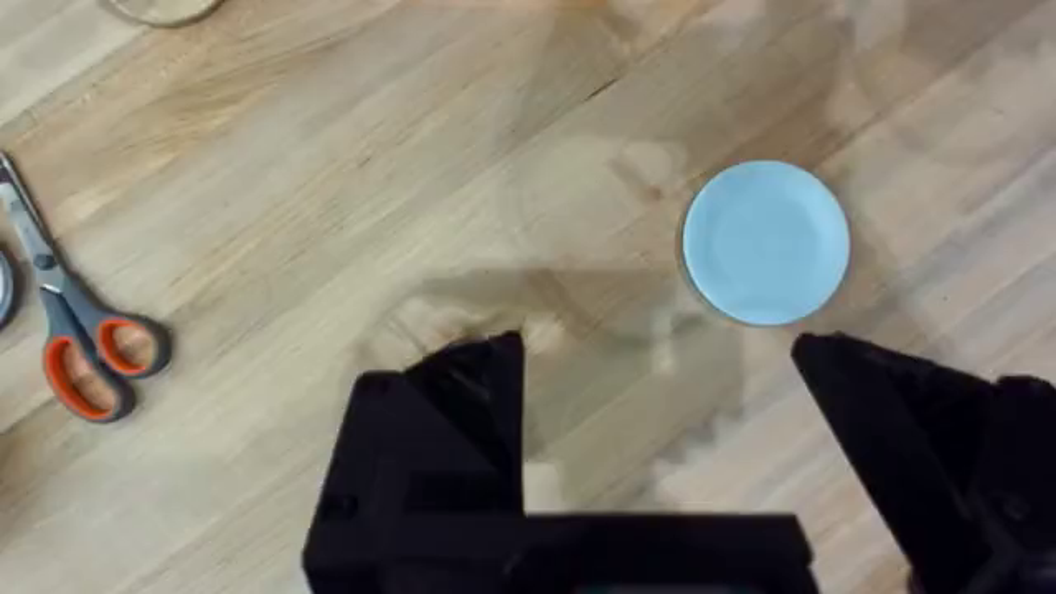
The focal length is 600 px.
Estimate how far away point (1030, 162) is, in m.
0.427
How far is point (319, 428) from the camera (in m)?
0.415
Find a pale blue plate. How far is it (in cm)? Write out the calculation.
Location: (764, 231)
Edge pixels: (683, 243), (848, 243)
Apparent size = 848 − 683 = 165 px
Actual size ≈ 11.4 cm
Depth = focal length × actual size ÷ apparent size = 600 × 11.4 ÷ 165 = 41.5 cm
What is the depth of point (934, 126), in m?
0.429
